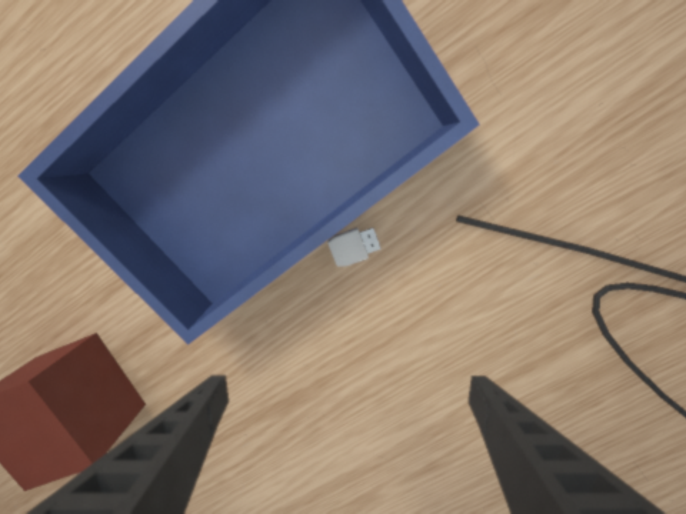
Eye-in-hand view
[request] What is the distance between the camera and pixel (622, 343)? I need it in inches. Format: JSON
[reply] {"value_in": 9.5}
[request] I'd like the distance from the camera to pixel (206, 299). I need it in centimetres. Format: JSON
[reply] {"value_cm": 23.9}
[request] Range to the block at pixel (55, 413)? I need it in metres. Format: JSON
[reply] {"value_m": 0.209}
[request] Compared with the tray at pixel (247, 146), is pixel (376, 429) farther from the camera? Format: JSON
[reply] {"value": true}
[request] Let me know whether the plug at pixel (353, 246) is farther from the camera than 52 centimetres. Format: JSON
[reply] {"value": false}
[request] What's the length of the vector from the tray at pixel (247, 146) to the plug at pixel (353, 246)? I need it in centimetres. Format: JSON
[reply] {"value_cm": 8.5}
